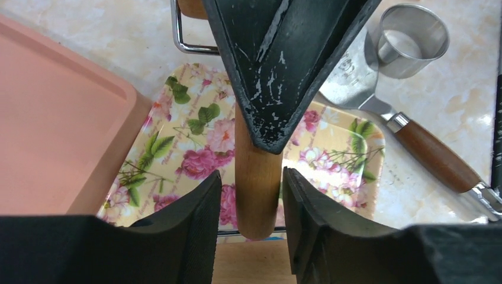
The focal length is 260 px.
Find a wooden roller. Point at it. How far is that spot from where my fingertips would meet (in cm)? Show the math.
Where the fingertips would meet: pixel (255, 175), depth ~ 14.9 cm
Wooden roller: pixel (258, 165), depth ~ 11.3 cm
Forward = object depth - fingertip depth = 11.3 - 14.9 = -3.6 cm
Right of the fingertips ~ 0.2 cm
Down from the fingertips ~ -0.9 cm
Total distance = sqrt(forward**2 + right**2 + down**2) = sqrt((-3.6)**2 + 0.2**2 + (-0.9)**2) = 3.7 cm
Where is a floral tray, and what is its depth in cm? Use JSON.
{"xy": [183, 146], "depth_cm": 23.8}
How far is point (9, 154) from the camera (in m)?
0.219
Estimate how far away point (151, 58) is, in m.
0.268
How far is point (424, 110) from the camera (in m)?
0.269
